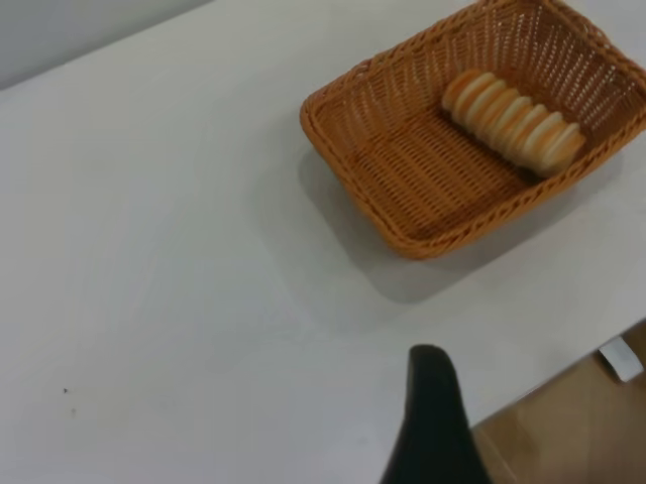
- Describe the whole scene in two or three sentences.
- A woven container sits on a white tabletop, with a striped, bread-like item inside it near one end. The rest of the tabletop is mostly empty. A dark, blurry gripper part reaches in from the bottom edge, and a brownish surface shows in the bottom right corner.
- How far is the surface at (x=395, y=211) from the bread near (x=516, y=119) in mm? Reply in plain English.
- Looks like 144 mm.
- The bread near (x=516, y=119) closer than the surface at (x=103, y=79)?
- yes
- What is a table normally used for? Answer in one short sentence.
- A table gives a flat surface for putting things on.
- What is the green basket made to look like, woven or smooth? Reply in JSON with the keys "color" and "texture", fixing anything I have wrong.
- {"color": "brown, not green", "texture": "woven"}
